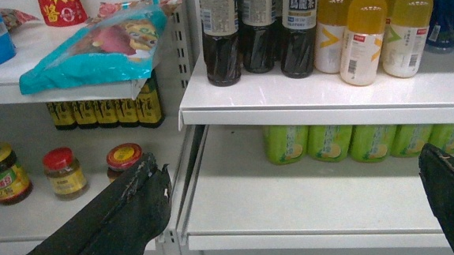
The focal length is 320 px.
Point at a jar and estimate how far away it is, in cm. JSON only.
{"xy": [61, 167], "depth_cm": 65.1}
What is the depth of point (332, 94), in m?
0.568
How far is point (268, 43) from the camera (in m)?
0.614
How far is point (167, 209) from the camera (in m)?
0.099
